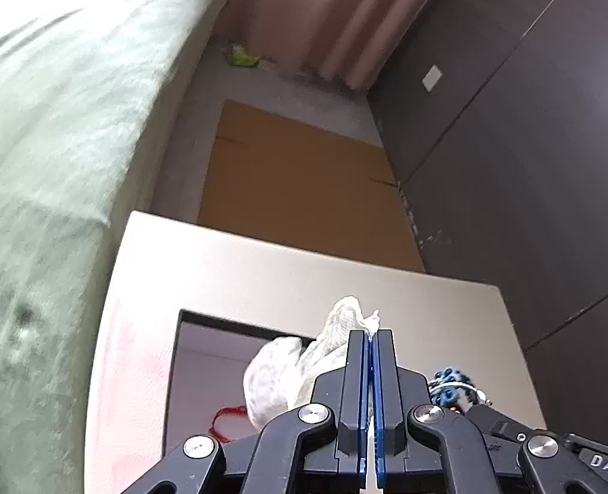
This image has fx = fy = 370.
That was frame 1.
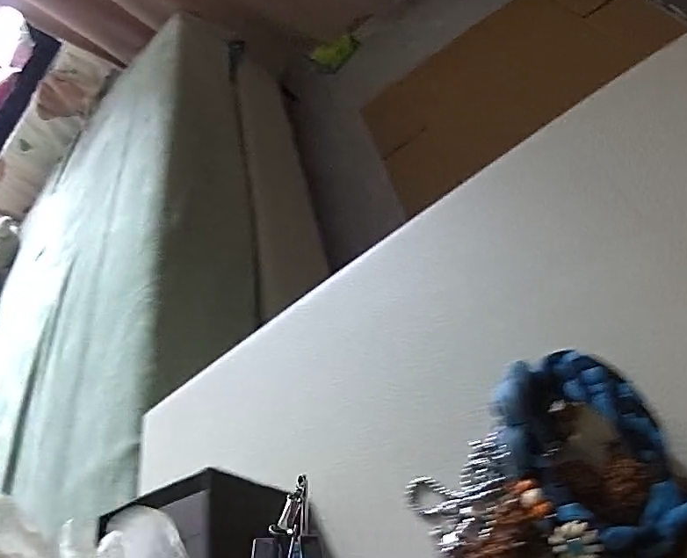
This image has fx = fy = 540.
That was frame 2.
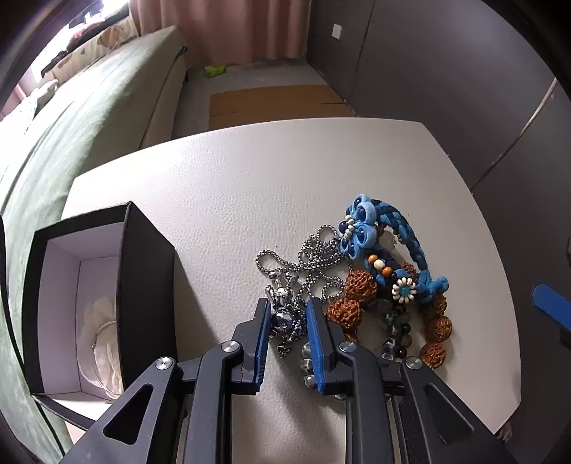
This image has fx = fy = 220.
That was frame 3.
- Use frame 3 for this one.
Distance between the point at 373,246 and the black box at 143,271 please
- Around 12.1 cm.
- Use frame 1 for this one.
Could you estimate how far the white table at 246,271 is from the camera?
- Around 31.9 cm.
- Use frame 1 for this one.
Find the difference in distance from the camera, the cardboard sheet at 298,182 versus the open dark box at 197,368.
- Around 88.3 cm.
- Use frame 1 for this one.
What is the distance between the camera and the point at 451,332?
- Around 36.3 cm.
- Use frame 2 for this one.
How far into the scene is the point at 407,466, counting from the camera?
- Around 21.0 cm.
